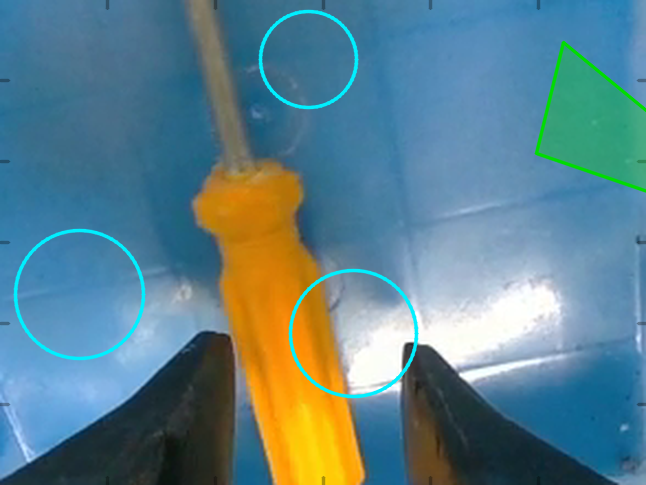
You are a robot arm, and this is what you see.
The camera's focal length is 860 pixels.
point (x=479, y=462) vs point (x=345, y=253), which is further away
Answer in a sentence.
Point (x=345, y=253) is farther.
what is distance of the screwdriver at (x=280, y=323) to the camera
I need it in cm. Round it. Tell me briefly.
14 centimeters from the camera.
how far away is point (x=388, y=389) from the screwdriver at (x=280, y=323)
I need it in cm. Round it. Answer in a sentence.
I'd say 4 centimeters.
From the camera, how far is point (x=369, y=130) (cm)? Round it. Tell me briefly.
Maybe 15 centimeters.
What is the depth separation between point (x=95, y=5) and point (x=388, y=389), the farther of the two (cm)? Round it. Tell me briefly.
3 centimeters, approximately.
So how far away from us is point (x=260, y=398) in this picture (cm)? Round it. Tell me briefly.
Looks like 15 centimeters.
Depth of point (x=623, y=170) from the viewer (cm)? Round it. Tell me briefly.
Looks like 15 centimeters.
